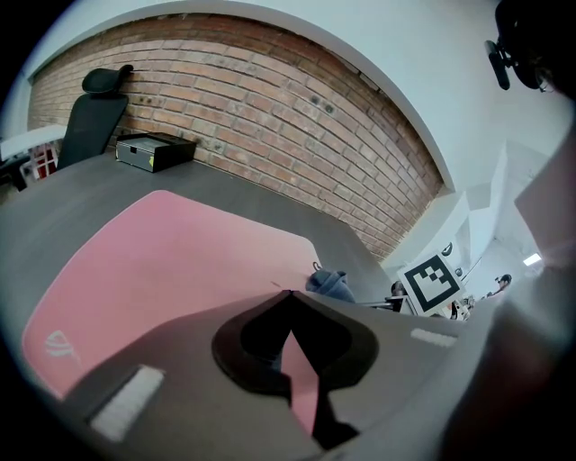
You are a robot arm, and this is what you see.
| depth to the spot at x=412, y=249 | 86.0 cm. |
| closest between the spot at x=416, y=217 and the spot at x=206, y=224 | The spot at x=206, y=224. |
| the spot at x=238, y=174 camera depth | 57.0 cm. |
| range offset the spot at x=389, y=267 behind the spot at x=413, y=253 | 14.5 cm. |
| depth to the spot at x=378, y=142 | 55.0 cm. |
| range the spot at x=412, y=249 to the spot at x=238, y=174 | 131.6 cm. |
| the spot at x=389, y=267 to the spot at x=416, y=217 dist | 47.5 cm. |
